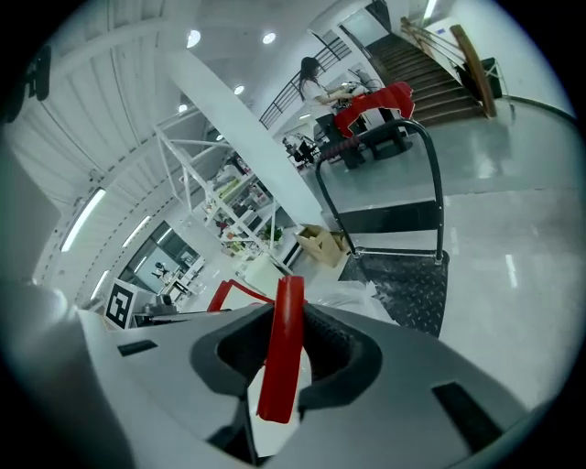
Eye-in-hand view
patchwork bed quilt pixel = No patchwork bed quilt visible.
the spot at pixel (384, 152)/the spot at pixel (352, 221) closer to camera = spot at pixel (352, 221)
